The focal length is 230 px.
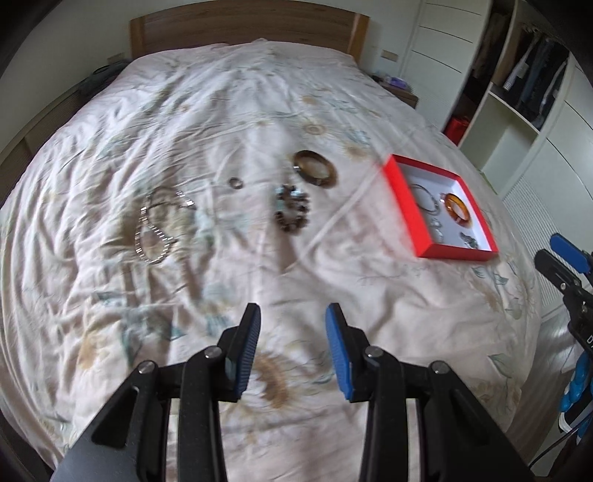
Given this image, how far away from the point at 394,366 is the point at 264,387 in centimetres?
14.8

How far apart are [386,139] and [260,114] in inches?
11.91

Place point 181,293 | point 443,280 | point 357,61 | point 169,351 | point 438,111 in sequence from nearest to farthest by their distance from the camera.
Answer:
point 169,351 → point 181,293 → point 443,280 → point 438,111 → point 357,61

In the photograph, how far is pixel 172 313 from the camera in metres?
0.211

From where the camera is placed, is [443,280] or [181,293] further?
[443,280]

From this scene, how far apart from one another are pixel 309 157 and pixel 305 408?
0.378 meters

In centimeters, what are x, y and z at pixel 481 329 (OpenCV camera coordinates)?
(25.8, 10.9, 21.7)

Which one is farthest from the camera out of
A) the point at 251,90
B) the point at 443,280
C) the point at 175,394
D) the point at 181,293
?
the point at 251,90

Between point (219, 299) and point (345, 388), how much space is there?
0.199m

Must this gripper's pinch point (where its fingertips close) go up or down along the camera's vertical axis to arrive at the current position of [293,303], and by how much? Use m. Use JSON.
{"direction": "down", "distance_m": 0.022}

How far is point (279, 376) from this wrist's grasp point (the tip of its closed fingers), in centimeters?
9.5

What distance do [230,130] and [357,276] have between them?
1.218 feet

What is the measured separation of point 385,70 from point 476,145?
1.074m

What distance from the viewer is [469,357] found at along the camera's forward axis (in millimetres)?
197

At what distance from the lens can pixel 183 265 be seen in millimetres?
248

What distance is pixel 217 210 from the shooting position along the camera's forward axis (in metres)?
0.299

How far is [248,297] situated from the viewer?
24.4cm

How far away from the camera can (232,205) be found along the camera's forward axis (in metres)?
0.308

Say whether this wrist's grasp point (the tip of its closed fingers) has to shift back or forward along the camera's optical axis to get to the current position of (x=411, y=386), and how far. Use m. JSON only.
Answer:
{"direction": "back", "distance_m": 0.071}

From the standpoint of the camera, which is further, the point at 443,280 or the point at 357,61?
the point at 357,61

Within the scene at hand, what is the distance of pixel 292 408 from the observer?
0.166 meters

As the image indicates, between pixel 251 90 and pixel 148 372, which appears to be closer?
pixel 148 372

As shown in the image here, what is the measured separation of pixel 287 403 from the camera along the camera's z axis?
16.9cm

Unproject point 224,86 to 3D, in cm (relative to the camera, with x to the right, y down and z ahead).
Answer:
(-21.6, -50.8, 55.4)

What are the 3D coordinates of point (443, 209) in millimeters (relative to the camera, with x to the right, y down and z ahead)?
(298, -80, 379)

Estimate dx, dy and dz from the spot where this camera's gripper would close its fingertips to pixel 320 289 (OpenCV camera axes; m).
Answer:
(0.031, 0.011, 0.129)

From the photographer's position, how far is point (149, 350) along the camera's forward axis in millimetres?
172
